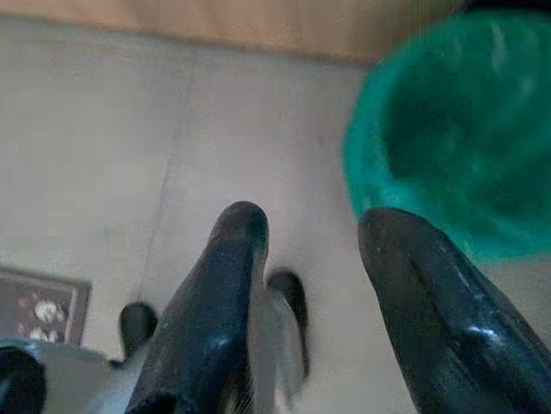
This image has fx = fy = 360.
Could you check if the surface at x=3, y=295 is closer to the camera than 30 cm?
no
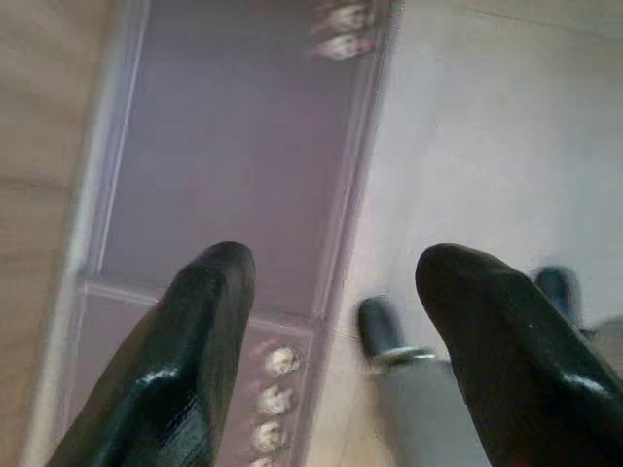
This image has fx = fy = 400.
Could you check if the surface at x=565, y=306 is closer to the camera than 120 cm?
yes
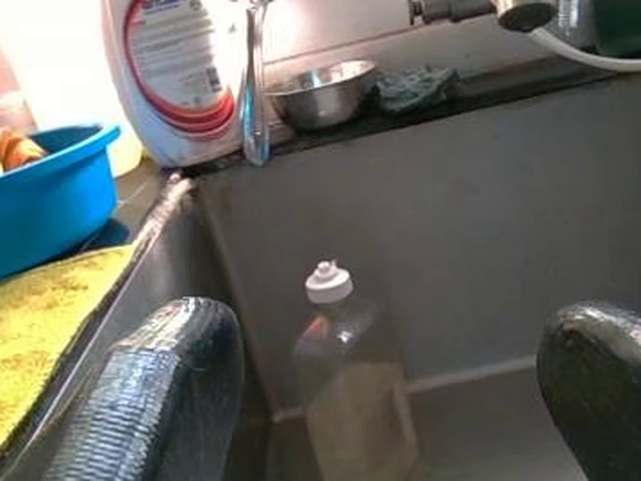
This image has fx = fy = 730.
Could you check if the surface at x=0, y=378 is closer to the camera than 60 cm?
yes
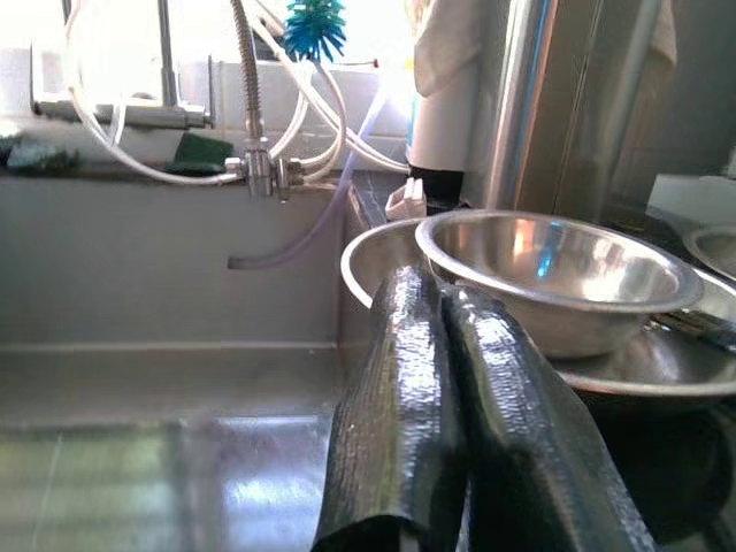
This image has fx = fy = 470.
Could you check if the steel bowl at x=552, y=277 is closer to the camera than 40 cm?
yes
